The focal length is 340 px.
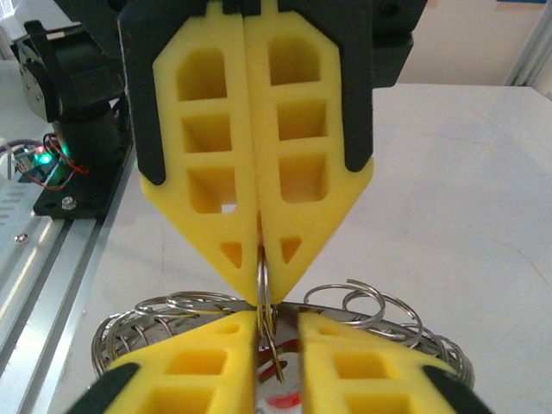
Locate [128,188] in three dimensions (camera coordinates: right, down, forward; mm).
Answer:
(-160, -20, 371)

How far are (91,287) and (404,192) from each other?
33.8cm

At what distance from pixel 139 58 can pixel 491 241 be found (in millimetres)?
381

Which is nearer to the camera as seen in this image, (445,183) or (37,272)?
(37,272)

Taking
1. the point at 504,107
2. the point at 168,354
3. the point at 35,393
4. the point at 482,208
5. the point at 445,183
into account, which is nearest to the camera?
the point at 168,354

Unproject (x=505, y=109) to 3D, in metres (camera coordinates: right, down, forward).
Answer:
(0.401, -0.168, 0.581)

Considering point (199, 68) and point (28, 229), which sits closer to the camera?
point (199, 68)

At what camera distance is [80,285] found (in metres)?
0.282

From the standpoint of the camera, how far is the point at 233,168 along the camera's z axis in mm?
74

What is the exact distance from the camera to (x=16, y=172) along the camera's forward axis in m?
0.379

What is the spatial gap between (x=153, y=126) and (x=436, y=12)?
718 millimetres

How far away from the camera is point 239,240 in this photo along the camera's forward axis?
2.96 inches

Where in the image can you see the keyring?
(264, 289)

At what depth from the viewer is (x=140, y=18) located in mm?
70

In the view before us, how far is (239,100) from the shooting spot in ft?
0.233

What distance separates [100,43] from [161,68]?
44mm

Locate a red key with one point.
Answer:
(280, 401)

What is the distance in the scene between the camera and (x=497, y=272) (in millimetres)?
320

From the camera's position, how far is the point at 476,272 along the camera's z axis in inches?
12.53
